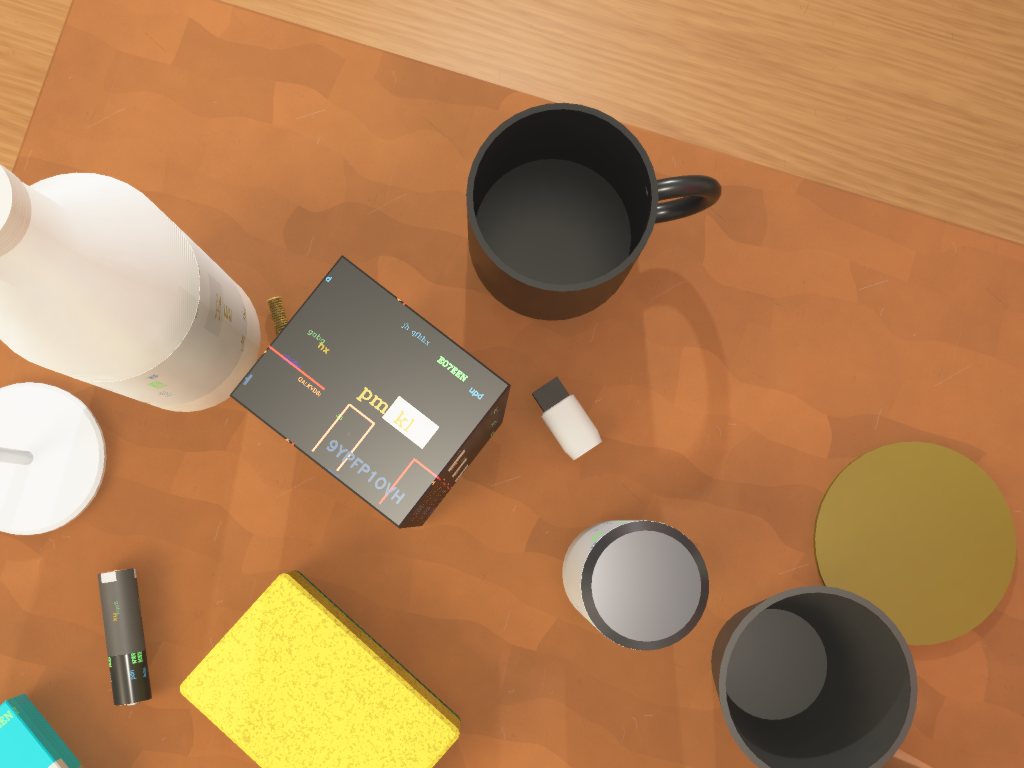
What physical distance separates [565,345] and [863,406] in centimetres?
15.7

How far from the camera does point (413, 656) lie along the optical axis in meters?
0.675

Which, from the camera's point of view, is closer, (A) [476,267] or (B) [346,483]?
(B) [346,483]

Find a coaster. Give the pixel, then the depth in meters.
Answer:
(917,539), 0.683 meters

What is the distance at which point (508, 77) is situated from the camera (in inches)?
59.06

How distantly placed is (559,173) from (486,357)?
0.339 ft

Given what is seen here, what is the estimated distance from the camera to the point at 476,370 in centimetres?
49.4

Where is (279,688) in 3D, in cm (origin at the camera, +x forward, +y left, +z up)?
(63.2, 11.0, -14.4)

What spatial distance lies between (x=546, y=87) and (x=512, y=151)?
867 millimetres

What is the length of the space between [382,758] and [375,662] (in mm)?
45

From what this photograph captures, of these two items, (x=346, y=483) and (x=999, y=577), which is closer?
(x=346, y=483)

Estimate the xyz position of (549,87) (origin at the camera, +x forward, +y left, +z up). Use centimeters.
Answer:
(150.0, -4.2, 33.2)

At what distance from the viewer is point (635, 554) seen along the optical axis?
1.803 ft

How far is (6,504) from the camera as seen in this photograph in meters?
0.670

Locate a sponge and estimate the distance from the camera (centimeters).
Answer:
(316,689), 63.2 centimeters

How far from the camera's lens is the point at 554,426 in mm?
674

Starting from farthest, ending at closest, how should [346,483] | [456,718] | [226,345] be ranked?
[456,718] → [226,345] → [346,483]

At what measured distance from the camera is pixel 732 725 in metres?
0.581

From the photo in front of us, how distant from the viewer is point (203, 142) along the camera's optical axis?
69.9cm
